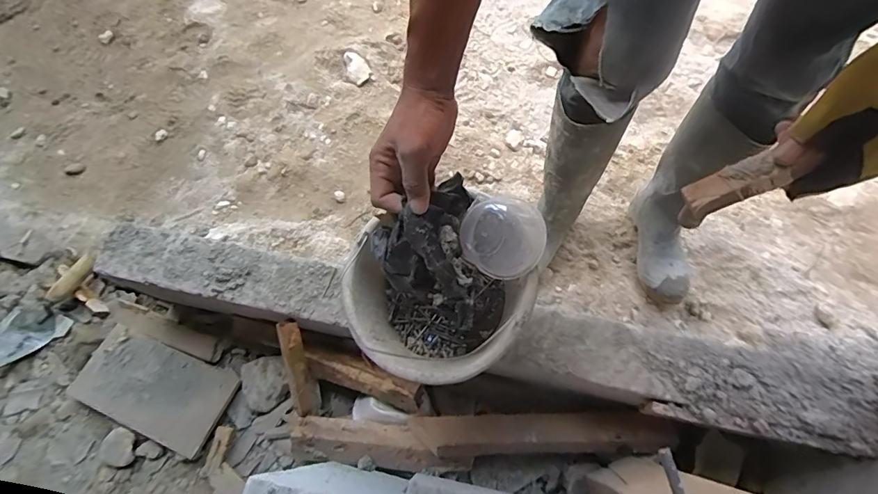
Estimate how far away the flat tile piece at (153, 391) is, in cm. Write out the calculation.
Edges: (92, 353), (219, 419)
Physical size ≈ 28.6 cm
Size in the image = sqrt((219 - 92)^2 + (419 - 353)^2) = 143 px
Focal length ≈ 460 px
Depth = focal length * physical size / size in the image = 460 * 28.6 / 143 = 92.0 cm
